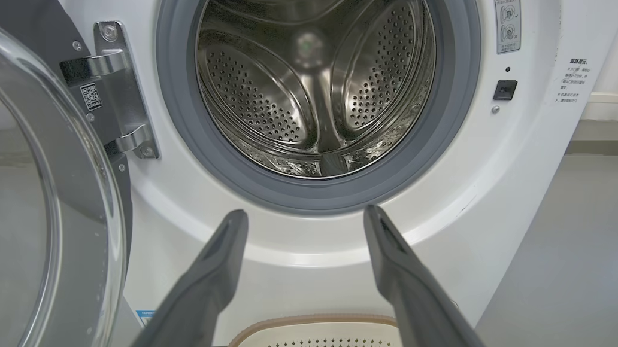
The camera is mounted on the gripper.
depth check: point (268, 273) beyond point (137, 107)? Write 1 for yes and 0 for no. 1
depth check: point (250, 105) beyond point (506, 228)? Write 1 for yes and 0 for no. 1
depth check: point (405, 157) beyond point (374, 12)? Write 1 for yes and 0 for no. 0
